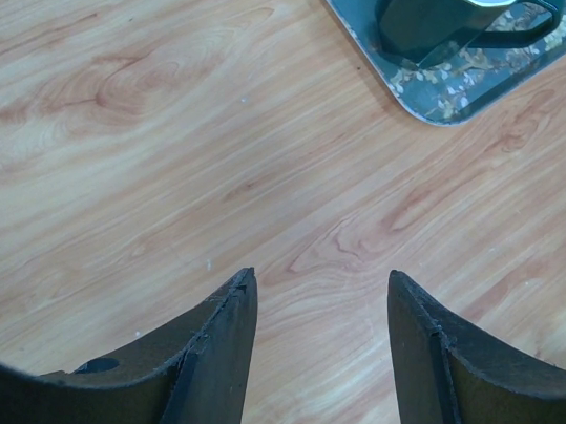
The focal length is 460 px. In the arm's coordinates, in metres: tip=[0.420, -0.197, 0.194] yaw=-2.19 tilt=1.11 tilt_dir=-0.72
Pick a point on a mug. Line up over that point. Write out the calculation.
Mug: at (439, 6)
Going straight down, the gripper lands at: (273, 301)
Offset right in the picture: about 0.085 m
Offset up in the picture: about 0.172 m
Picture right, in the arm's axes = (cos(yaw), sin(yaw)) = (cos(-2.19), sin(-2.19)) = (-0.580, -0.814)
Picture up, in the arm's axes = (-sin(yaw), cos(yaw)) = (0.814, -0.580)
Move = offset right * picture right + offset up * picture up = 0.085 * (-0.580, -0.814) + 0.172 * (0.814, -0.580) = (0.091, -0.169) m
New position = tip + move = (0.420, -0.197) + (0.091, -0.169) = (0.511, -0.366) m
Distance to move = sqrt(0.091^2 + (-0.169)^2) = 0.192 m
Lined up already (within 0.02 m)? 0.192 >= 0.02, so no
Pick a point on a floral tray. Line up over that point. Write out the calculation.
Floral tray: at (445, 92)
Going straight down, the gripper lands at: (273, 301)
Offset right in the picture: about 0.136 m
Offset up in the picture: about 0.173 m
Picture right, in the arm's axes = (cos(yaw), sin(yaw)) = (cos(-2.19), sin(-2.19)) = (-0.580, -0.814)
Picture up, in the arm's axes = (-sin(yaw), cos(yaw)) = (0.814, -0.580)
Move = offset right * picture right + offset up * picture up = 0.136 * (-0.580, -0.814) + 0.173 * (0.814, -0.580) = (0.062, -0.211) m
New position = tip + move = (0.420, -0.197) + (0.062, -0.211) = (0.482, -0.408) m
Distance to move = sqrt(0.062^2 + (-0.211)^2) = 0.220 m
Lined up already (within 0.02 m)? 0.220 >= 0.02, so no
